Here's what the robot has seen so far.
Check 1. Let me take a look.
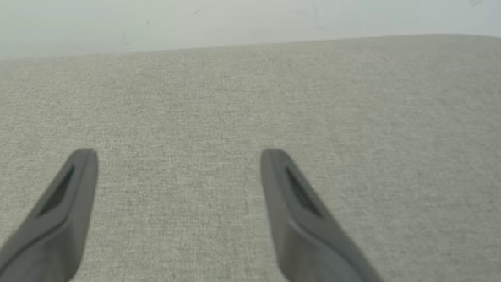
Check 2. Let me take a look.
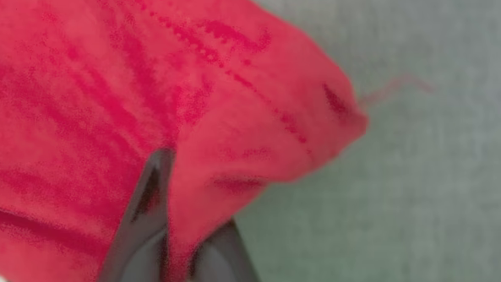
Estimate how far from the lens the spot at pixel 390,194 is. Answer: 11.7 cm
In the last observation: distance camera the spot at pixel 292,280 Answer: 11.8 cm
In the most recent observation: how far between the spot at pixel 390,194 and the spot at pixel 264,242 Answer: 3.6 cm
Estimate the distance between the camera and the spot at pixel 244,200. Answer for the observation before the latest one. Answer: 25.1 cm
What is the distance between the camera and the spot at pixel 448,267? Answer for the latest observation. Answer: 11.8 cm
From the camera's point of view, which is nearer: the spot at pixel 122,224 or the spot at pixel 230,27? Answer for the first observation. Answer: the spot at pixel 122,224
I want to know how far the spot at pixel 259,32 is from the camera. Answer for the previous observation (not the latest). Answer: 59.7 cm
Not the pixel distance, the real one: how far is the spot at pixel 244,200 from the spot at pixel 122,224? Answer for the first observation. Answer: 7.4 cm
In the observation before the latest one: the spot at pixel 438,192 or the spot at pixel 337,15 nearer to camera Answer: the spot at pixel 438,192
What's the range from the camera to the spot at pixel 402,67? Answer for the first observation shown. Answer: 39.4 cm
